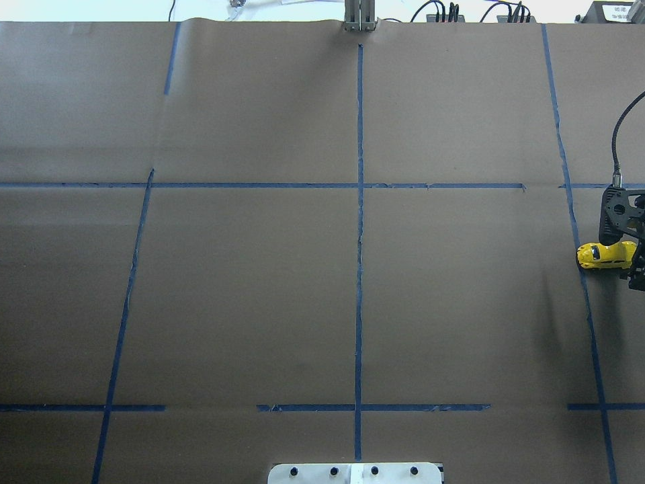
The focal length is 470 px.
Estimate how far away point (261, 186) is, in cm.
89.7
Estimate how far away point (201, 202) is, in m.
0.888
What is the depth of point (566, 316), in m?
0.815
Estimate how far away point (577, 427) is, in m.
0.753
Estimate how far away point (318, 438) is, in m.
0.739
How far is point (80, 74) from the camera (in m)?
0.983
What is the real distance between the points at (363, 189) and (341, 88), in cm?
23.9
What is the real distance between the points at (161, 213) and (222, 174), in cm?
13.2
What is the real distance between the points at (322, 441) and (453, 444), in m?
0.207
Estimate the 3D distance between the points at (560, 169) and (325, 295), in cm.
51.5
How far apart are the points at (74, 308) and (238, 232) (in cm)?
30.4
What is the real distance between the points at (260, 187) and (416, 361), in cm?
43.3
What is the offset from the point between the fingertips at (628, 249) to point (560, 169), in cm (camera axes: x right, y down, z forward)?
-6.6, -15.5, 12.1
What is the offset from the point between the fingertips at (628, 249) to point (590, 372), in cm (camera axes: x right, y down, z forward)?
-6.9, 20.3, -1.2
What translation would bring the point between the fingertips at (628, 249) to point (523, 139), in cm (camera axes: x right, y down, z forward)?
-13.1, -21.8, 14.7
